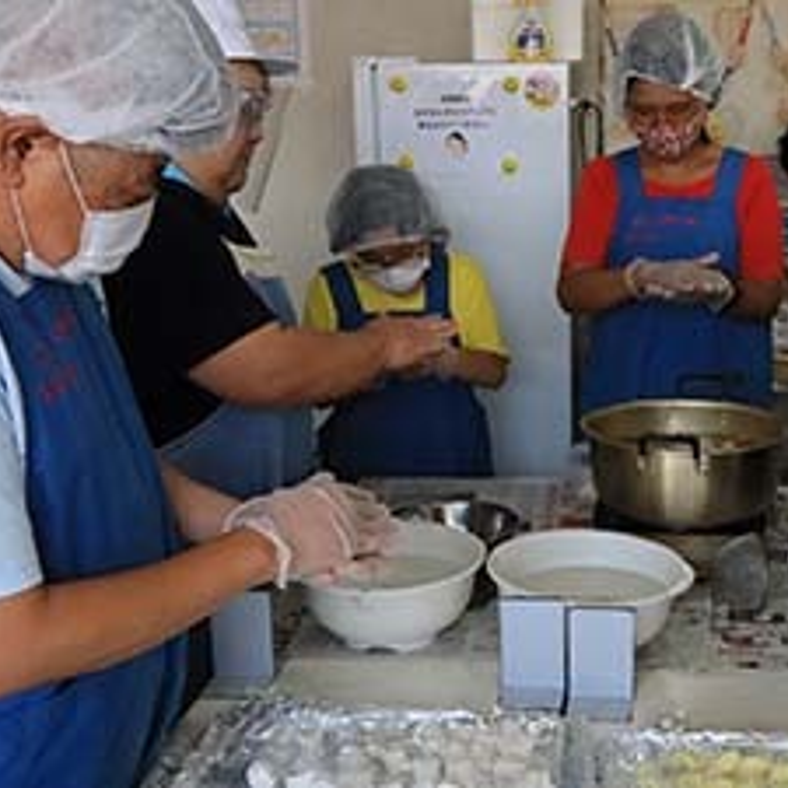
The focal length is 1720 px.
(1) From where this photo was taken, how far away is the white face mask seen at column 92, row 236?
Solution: 1.64 metres
